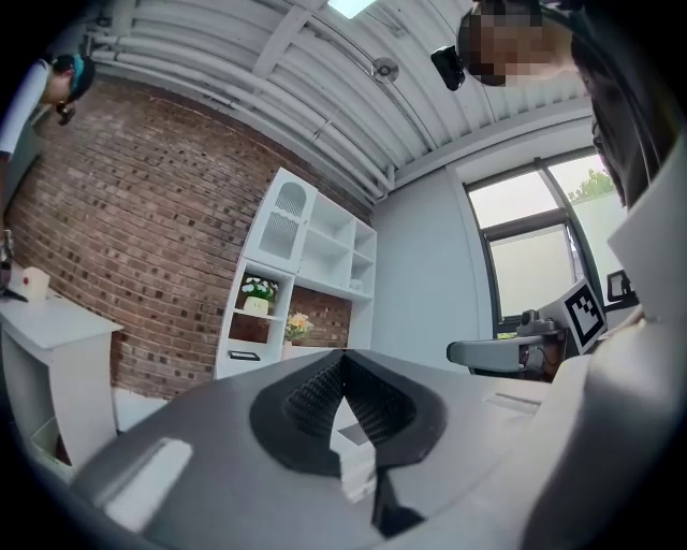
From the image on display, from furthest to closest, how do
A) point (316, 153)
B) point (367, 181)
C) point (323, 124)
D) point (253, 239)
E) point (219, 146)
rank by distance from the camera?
point (367, 181)
point (316, 153)
point (323, 124)
point (219, 146)
point (253, 239)

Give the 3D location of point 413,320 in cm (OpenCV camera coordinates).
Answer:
(60.2, 42.5, 130.4)

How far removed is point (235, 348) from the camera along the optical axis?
2.490 feet

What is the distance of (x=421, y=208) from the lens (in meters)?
1.59

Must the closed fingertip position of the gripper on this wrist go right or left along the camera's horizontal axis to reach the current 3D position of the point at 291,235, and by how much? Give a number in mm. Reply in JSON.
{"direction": "left", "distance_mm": 310}

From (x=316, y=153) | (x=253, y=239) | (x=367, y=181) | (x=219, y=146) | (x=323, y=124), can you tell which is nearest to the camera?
(x=253, y=239)

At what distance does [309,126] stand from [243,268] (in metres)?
1.42

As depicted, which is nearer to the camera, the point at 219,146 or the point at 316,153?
the point at 219,146

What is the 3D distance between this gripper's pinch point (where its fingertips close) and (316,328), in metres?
1.24

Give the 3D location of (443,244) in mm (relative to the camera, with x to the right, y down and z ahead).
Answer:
(893, -243, 1307)

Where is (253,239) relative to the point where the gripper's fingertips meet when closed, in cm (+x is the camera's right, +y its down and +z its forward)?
(-45.9, -21.6, 63.4)

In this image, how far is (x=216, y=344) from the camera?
76.8 cm

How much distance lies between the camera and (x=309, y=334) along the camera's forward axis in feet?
3.96

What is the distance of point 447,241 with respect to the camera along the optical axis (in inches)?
50.99

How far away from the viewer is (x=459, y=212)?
1.26m

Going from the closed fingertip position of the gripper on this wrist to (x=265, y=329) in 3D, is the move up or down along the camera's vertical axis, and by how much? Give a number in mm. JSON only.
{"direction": "down", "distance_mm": 330}

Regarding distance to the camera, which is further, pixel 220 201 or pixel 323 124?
pixel 323 124

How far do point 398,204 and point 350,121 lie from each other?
3.565ft

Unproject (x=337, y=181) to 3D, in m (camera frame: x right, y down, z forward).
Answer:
(-0.075, -1.063, 1.756)

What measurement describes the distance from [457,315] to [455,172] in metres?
1.44

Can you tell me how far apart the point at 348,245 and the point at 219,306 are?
0.99 meters

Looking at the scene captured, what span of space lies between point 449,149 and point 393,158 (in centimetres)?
65.7

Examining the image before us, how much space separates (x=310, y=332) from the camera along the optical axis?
1.22 meters

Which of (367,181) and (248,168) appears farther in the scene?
(367,181)

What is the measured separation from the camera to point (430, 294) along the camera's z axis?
126.7 cm

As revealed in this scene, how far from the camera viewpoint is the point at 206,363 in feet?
2.30

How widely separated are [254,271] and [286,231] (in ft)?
0.92
